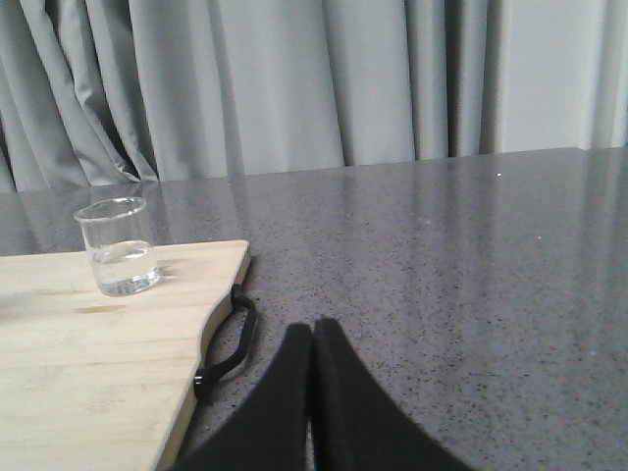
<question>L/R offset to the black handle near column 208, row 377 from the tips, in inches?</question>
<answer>2.3 inches to the left</answer>
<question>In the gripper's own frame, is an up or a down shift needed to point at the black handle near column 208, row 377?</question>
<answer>down</answer>
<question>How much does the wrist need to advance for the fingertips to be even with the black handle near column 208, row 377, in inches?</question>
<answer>4.6 inches</answer>
